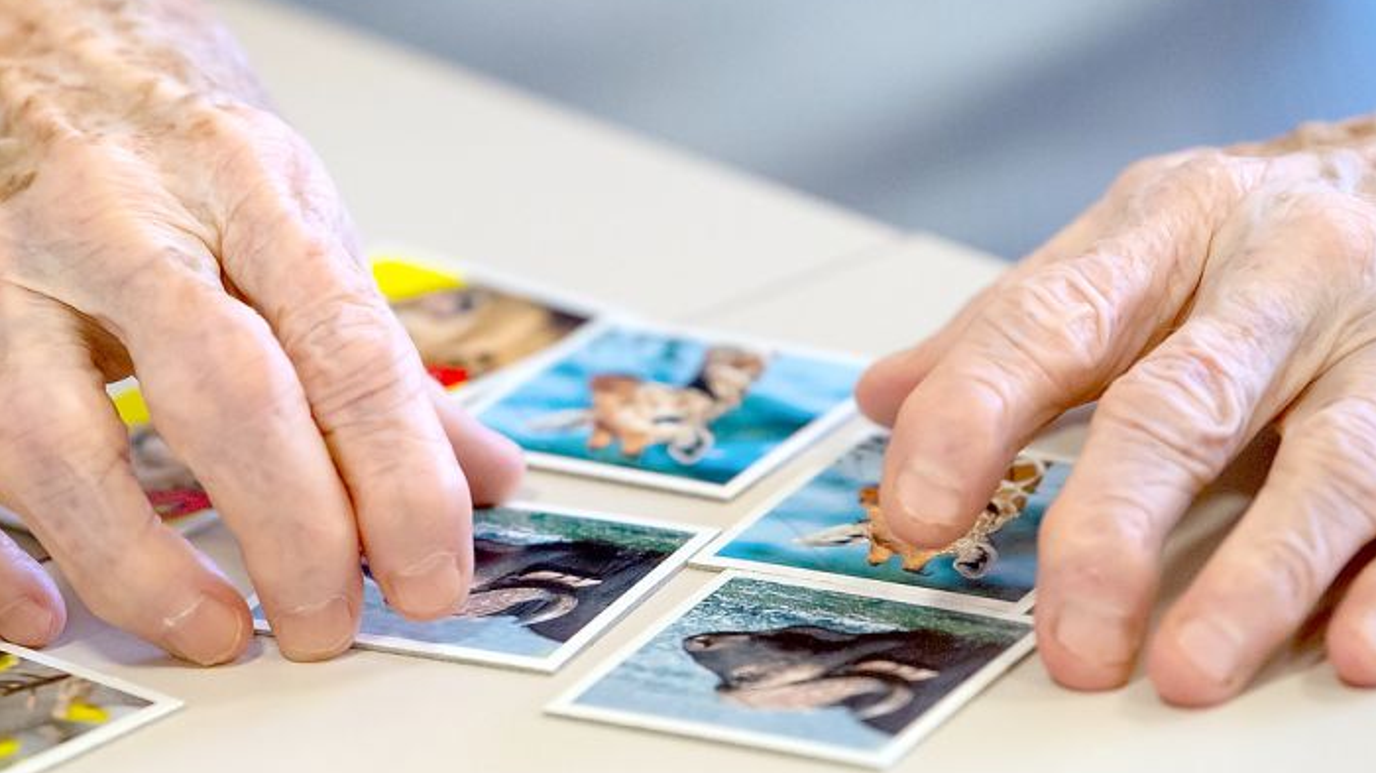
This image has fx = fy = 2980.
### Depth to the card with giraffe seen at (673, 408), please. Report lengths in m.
~0.452 m

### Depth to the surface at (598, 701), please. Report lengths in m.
~0.365 m

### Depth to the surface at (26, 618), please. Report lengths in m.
~0.388 m

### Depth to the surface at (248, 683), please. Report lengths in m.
~0.378 m

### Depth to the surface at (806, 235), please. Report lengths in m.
~0.533 m

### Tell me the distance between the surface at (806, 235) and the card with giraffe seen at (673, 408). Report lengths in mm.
~90 mm

